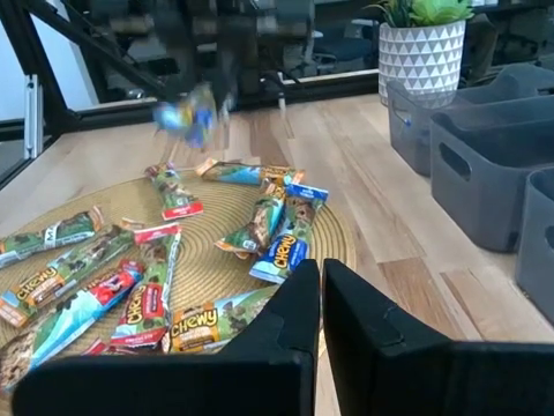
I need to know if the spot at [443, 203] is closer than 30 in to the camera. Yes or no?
Yes.

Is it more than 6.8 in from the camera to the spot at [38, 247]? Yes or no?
Yes.

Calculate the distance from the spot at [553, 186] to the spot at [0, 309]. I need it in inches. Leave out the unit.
16.7

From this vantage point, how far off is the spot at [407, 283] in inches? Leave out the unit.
11.2

